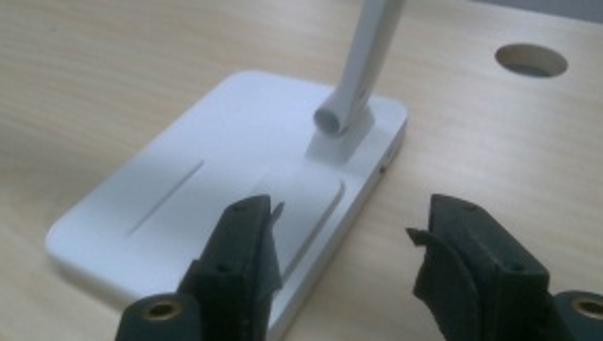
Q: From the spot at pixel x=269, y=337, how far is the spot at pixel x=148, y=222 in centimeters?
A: 8 cm
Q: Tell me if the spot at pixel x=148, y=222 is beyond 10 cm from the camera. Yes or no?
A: yes
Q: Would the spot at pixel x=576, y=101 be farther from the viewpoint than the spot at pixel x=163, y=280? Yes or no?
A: yes
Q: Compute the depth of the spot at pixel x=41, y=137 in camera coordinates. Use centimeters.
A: 29 cm
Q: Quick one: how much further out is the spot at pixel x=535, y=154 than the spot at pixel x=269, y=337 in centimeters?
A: 8 cm
